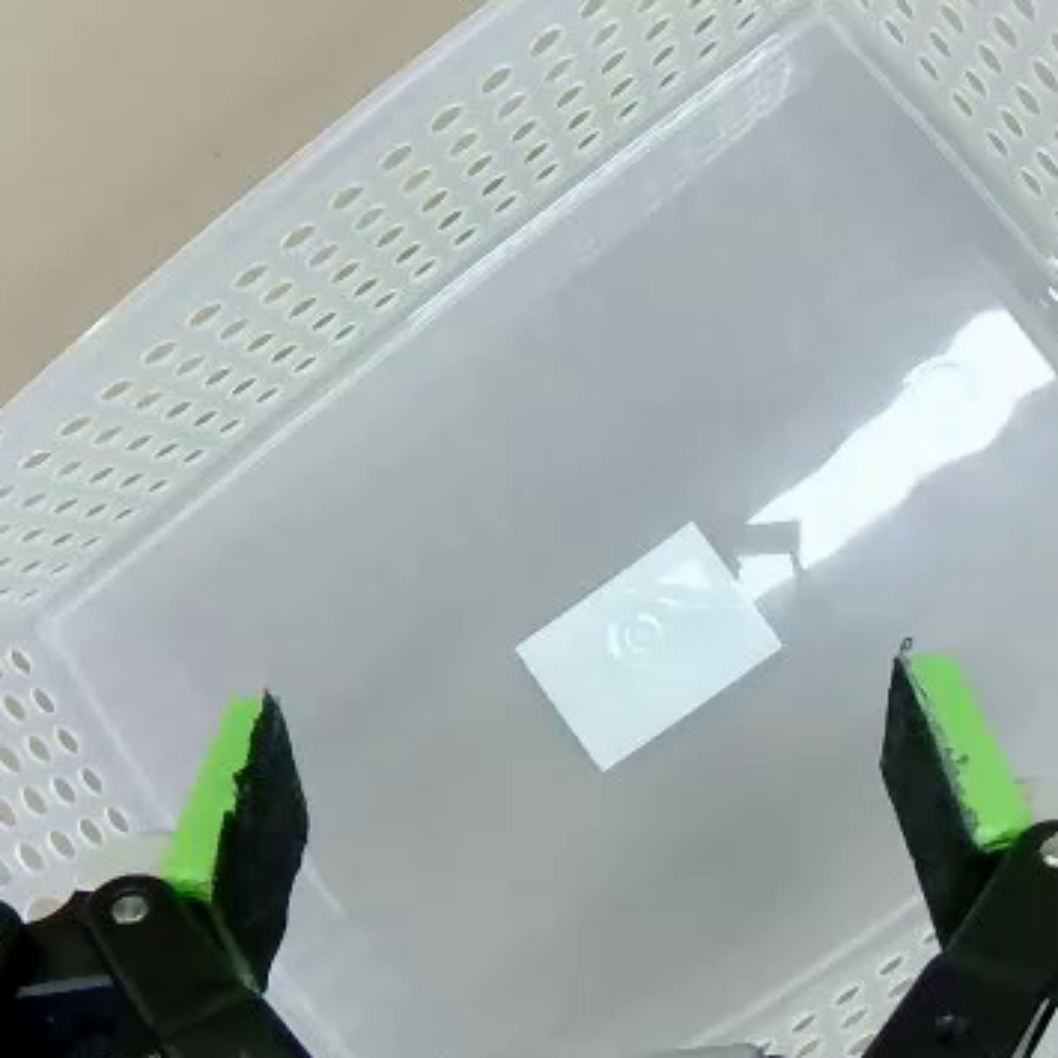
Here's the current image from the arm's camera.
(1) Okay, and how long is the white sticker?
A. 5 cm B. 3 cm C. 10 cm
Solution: A
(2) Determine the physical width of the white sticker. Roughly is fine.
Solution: 3 cm.
